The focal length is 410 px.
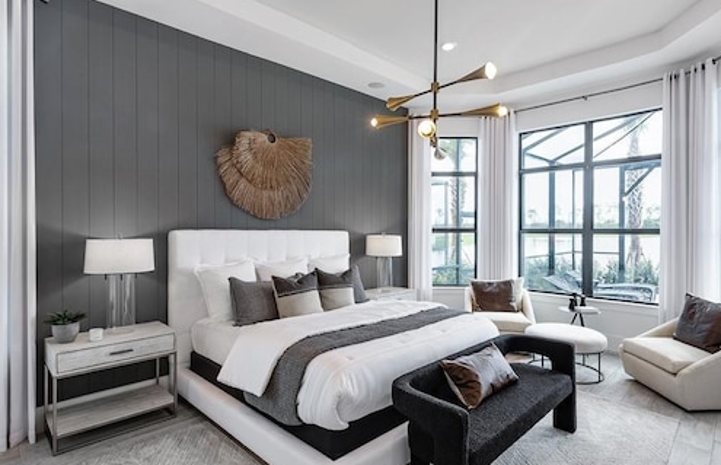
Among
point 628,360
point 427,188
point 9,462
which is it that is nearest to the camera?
point 9,462

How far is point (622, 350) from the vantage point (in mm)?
4087

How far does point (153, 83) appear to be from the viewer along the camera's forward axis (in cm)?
341

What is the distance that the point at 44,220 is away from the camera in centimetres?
281

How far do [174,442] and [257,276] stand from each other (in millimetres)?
1497

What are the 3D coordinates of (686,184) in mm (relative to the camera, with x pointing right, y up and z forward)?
(3404, 500, 4498)

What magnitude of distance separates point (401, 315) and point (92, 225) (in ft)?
8.43

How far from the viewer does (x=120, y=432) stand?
2.79 meters

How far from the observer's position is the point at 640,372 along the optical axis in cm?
384

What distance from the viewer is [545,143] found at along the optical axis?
5866 millimetres

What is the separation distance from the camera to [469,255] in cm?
622

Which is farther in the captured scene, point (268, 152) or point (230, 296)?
point (268, 152)

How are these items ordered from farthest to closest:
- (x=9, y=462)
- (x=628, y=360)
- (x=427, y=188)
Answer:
(x=427, y=188)
(x=628, y=360)
(x=9, y=462)

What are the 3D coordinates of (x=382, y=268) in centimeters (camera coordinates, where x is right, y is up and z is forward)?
(28, -50, 552)

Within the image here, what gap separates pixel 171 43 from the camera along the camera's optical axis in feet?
11.5

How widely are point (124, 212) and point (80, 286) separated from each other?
666 millimetres

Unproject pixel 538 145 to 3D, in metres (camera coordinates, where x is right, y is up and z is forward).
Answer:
(2.49, 1.23, 5.93)

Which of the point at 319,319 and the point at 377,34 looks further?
the point at 377,34

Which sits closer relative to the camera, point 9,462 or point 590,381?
point 9,462

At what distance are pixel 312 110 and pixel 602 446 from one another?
4.10 meters

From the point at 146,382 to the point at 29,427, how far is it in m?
0.83

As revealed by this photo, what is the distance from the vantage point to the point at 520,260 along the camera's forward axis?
19.7ft

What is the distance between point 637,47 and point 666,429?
3612mm
